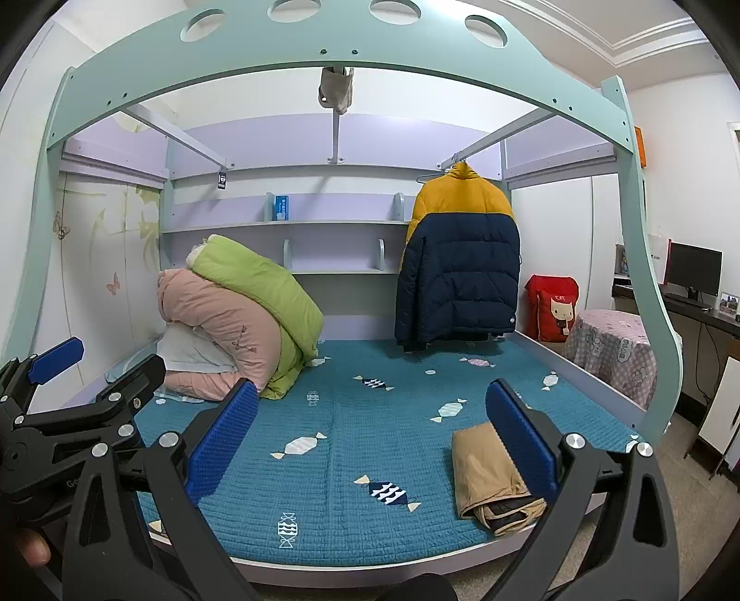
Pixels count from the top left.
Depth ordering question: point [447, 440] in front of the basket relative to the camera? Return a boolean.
The camera can't see the basket from here.

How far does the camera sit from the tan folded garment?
Looks like 49.3 cm.

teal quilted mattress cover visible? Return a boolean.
True

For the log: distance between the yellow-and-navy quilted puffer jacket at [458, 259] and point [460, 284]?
I'd say 10.9 cm.

